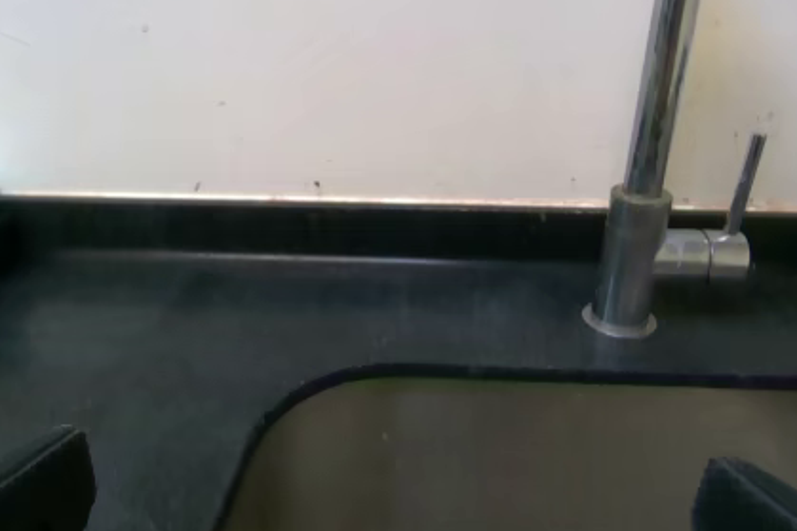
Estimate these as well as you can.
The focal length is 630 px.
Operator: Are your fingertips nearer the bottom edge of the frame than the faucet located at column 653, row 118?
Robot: Yes.
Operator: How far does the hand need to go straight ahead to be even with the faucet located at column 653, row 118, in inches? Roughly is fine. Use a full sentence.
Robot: The forward distance from the fingertips along the gripper's axis to the faucet located at column 653, row 118 is 13 in.
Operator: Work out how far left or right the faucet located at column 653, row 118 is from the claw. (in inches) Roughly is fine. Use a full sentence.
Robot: For the fingers to line up with the faucet located at column 653, row 118, the hand should shift 6 in right.
